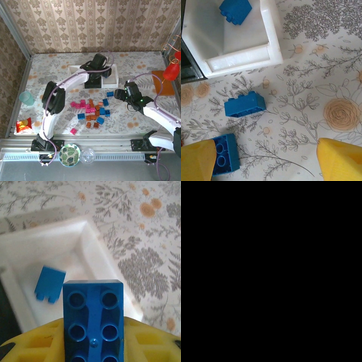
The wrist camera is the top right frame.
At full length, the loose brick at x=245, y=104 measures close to 5.5 cm.
